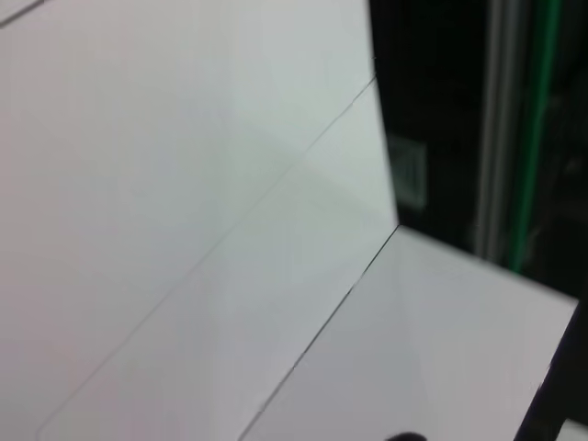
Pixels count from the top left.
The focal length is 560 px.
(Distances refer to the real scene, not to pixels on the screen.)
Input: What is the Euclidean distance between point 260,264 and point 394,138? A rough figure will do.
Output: They're about 213 cm apart.
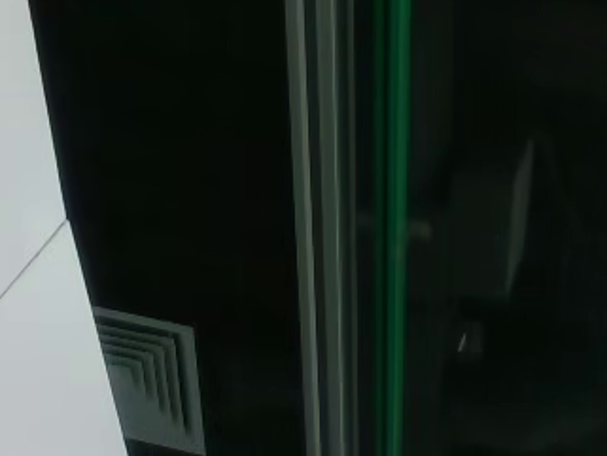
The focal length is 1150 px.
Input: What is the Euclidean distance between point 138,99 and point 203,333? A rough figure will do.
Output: They're about 66 cm apart.
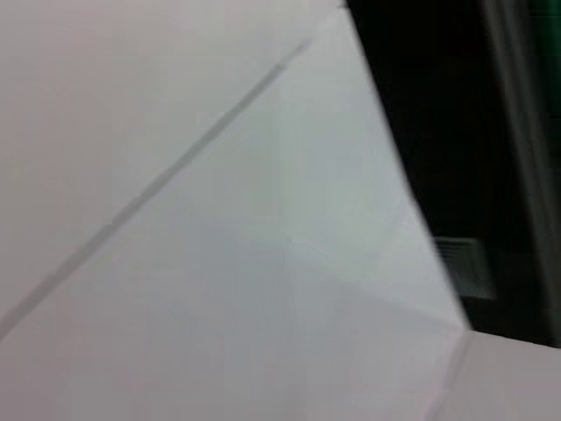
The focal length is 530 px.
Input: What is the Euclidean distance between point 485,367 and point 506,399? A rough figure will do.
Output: They're about 9 cm apart.
